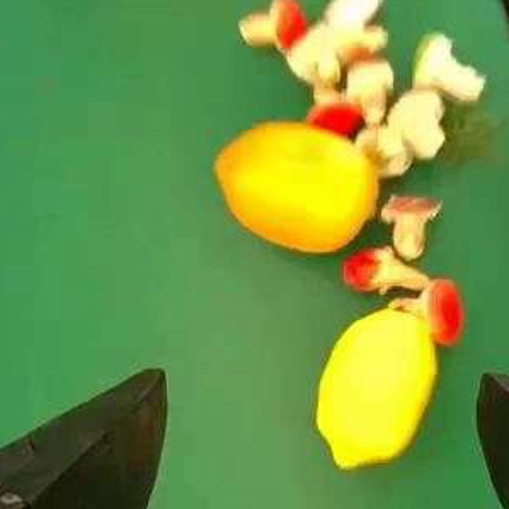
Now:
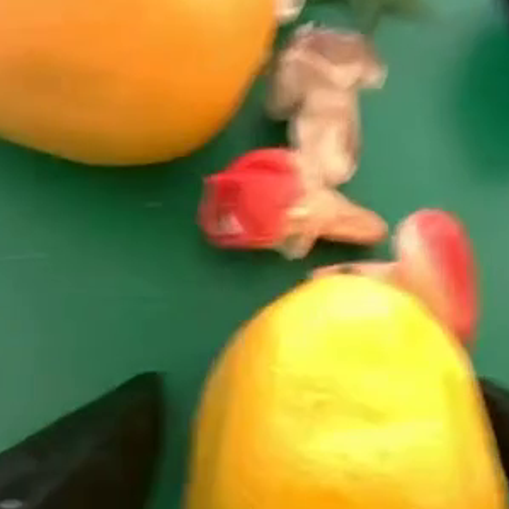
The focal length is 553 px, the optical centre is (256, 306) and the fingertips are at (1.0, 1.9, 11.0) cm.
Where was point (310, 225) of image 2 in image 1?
[385, 284]
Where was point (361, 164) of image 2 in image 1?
[431, 246]
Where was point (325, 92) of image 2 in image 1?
[404, 221]
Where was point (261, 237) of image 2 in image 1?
[363, 287]
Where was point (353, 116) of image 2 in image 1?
[419, 231]
